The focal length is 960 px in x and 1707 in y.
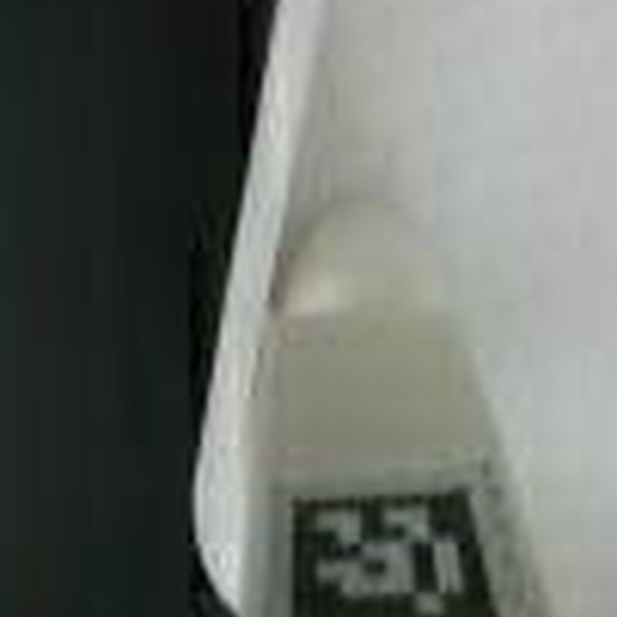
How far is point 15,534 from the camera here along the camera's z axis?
0.683 feet

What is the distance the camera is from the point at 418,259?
0.581 feet

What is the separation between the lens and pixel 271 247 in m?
0.19

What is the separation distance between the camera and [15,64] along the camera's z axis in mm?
191

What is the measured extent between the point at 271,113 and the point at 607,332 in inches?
2.79

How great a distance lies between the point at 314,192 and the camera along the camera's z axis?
0.19m

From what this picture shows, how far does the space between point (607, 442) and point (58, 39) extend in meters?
0.12

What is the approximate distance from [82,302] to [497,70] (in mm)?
87

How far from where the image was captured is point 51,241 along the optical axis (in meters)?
0.20

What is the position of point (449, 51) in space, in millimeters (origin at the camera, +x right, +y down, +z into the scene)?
(27, -27, 183)

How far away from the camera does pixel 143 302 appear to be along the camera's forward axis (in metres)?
0.20

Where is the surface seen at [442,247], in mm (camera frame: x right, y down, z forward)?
(25, -6, 182)

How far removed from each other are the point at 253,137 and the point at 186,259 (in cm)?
2.0

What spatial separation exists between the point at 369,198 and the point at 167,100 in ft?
0.13

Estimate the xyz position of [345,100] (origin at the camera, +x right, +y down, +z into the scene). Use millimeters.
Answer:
(7, -22, 186)

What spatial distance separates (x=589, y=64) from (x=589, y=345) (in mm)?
31

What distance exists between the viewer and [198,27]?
0.613 feet

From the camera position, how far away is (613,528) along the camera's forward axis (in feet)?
0.60
